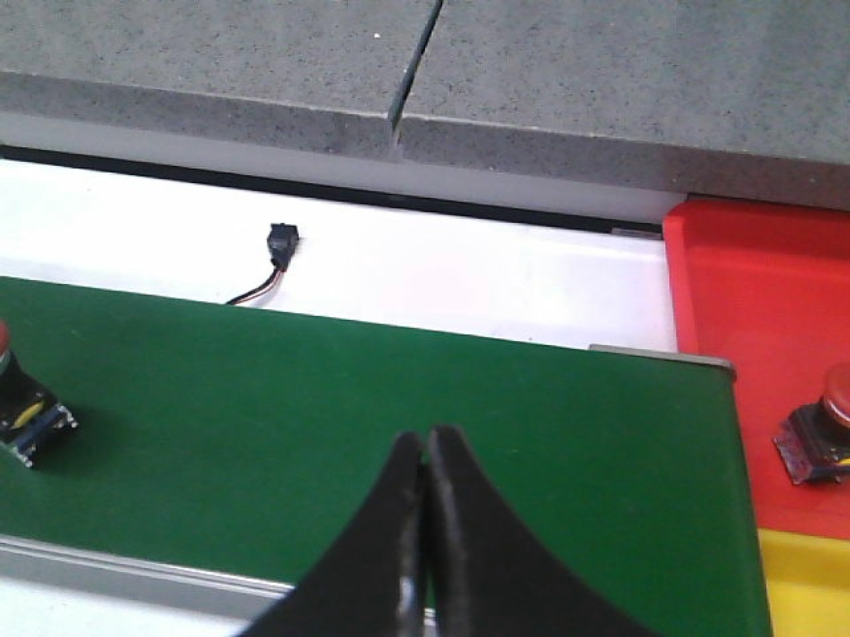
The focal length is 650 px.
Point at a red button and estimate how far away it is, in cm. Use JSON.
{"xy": [837, 388], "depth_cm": 34.0}
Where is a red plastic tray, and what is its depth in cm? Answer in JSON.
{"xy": [760, 272], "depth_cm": 49.2}
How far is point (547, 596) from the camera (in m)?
0.065
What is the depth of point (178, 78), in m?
0.494
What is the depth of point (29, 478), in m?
0.314
